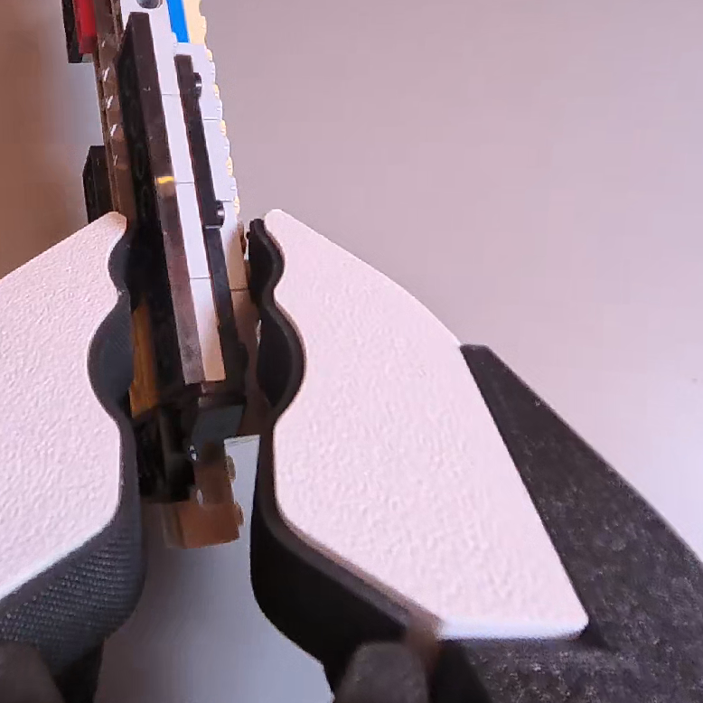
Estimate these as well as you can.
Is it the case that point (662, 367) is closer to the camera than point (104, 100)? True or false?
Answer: false
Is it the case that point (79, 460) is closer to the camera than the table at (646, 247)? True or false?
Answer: true
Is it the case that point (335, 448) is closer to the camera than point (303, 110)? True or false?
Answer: true
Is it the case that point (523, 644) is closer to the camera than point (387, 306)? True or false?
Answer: true
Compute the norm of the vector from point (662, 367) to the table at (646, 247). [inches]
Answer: 1.2 in
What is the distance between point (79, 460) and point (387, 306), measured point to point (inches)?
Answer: 1.9 in
